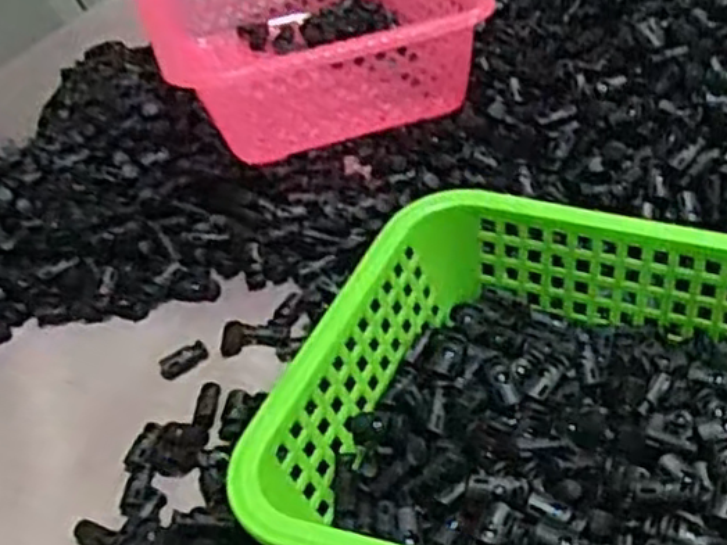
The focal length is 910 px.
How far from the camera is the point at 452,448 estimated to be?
39.8cm

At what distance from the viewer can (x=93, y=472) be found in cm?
48.7

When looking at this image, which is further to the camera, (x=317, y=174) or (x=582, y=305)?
(x=317, y=174)

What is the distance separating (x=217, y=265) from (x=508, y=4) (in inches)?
11.88

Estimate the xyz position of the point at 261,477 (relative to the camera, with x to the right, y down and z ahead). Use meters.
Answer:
(-0.040, 0.084, 0.375)

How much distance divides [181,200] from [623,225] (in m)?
0.302

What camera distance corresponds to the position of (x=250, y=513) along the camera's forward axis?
0.362 meters

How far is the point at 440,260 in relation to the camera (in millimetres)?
484

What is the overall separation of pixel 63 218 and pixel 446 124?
261 mm

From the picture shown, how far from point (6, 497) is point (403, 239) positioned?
237 millimetres

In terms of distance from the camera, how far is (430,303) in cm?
49.0

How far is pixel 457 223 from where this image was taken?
1.572 feet

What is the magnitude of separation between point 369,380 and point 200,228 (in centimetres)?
21.7

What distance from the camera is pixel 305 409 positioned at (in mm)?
409

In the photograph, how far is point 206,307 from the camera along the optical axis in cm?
58.7

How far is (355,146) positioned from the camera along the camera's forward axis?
2.287 ft

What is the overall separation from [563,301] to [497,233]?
51 millimetres

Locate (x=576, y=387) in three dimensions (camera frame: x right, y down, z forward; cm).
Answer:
(10.4, 5.6, 42.6)

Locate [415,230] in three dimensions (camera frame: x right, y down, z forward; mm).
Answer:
(29, -20, 472)
